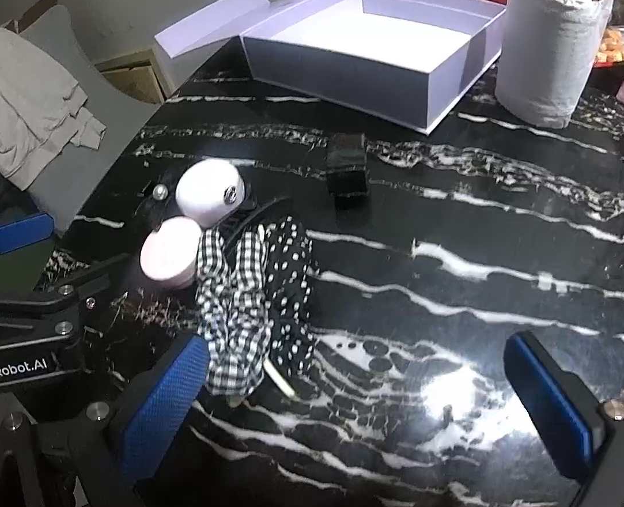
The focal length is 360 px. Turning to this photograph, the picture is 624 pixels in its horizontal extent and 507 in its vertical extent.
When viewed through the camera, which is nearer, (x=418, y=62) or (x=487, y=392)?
(x=487, y=392)

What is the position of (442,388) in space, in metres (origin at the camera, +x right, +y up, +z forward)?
(0.069, -0.075, 0.175)

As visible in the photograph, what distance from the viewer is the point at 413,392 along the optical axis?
177mm

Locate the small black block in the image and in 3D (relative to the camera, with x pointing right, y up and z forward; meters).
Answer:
(345, 169), at (0.022, 0.056, 0.231)

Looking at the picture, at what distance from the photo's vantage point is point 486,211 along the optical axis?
0.751 ft

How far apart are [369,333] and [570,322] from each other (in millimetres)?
127

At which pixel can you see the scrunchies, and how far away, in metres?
(258, 299), 0.184 metres

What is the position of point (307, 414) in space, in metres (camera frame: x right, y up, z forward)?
(-0.004, -0.088, 0.180)

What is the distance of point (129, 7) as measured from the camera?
49.6 centimetres

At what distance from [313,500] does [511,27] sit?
1.172 ft

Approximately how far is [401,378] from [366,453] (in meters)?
0.05

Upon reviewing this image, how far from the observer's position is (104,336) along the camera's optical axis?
218mm

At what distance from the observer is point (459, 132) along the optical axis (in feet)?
0.91

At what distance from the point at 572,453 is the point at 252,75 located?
43.7cm

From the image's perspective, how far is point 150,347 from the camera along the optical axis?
0.692ft

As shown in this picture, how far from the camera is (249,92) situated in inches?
14.05

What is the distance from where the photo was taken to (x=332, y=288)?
0.22 metres

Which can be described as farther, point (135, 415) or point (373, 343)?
point (373, 343)

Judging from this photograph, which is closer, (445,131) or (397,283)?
(397,283)
